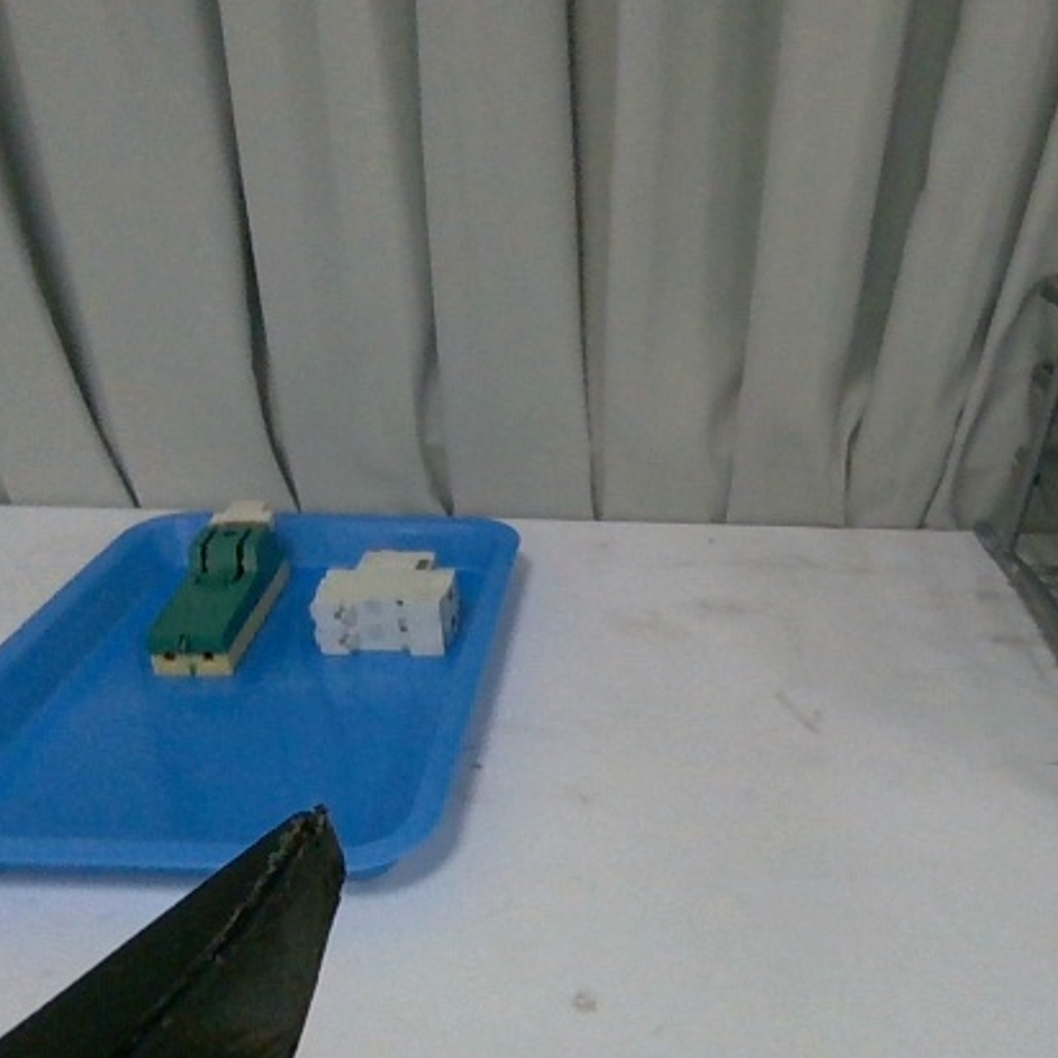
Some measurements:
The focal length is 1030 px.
the white terminal block @ column 386, row 609 aperture needed (mm): 84
the white terminal block @ column 386, row 609 vs the flat blue tray farther: white terminal block
the green-and-cream switch block @ column 219, row 599 breadth (mm): 54
